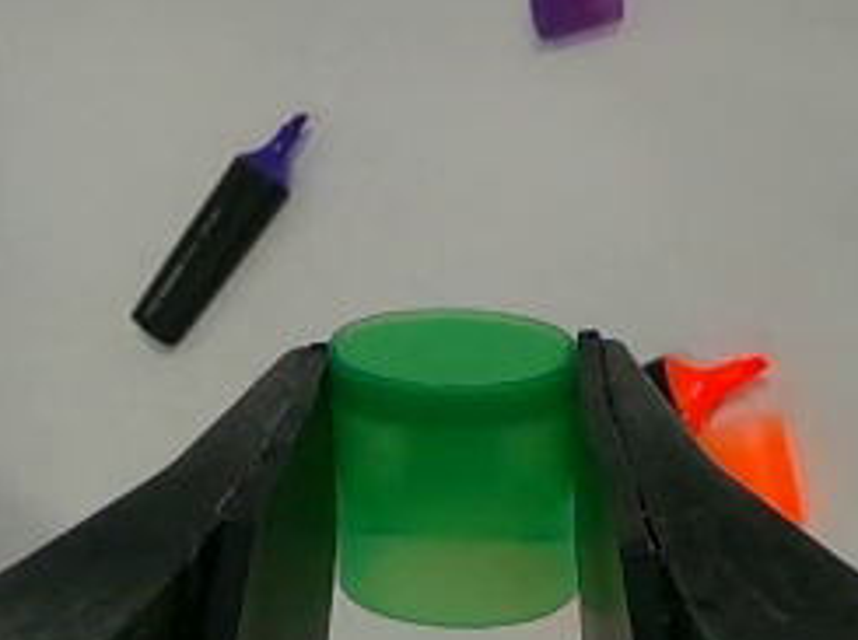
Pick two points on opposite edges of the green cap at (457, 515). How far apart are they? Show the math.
Real size: about 3.3 cm
Edges: (457, 313), (457, 624)
Size in the image = 624 - 313 = 311 px
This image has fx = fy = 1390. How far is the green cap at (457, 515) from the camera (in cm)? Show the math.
Distance = focal length * real size / size in the image = 1390 * 3.3 / 311 = 14.7 cm
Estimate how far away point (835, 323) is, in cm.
40.4
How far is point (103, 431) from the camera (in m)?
0.510
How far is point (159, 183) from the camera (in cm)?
55.1
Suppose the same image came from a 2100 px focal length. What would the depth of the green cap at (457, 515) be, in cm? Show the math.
Distance = focal length * real size / size in the image = 2100 * 3.3 / 311 = 22.3 cm
